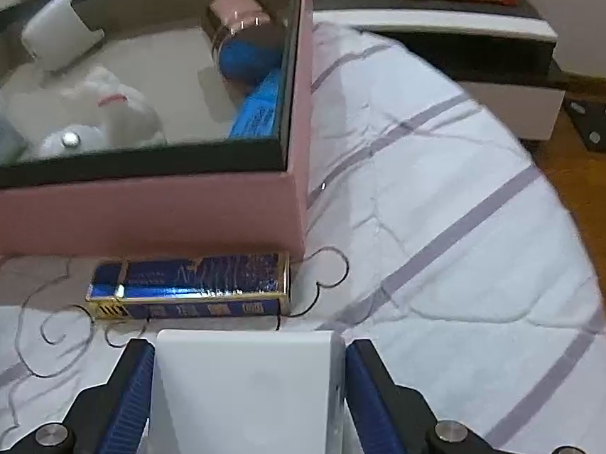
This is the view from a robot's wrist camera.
| sensor-to-white charger block near (241, 403) distance | 9.7cm |
| sensor-to-dark blue gold-trimmed box near (221, 285) distance | 15.8cm |
| width of the dark blue gold-trimmed box near (221, 285) | 2.2cm |
